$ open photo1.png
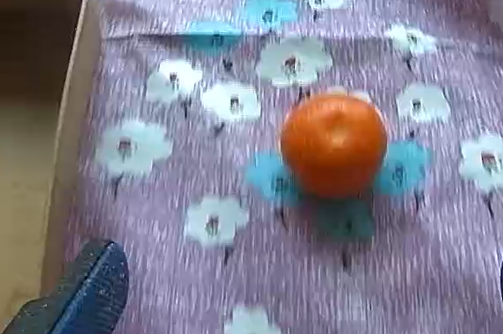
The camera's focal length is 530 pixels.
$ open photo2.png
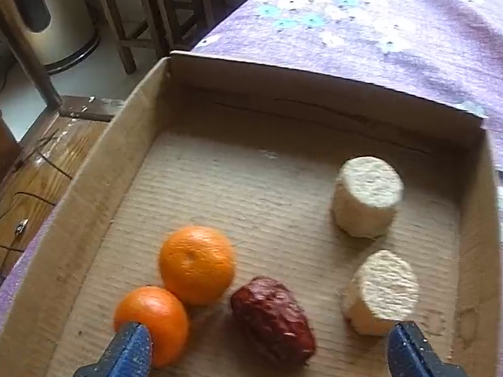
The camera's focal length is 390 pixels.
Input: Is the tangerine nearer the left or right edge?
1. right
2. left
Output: 2
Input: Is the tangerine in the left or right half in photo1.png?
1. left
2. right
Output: 2
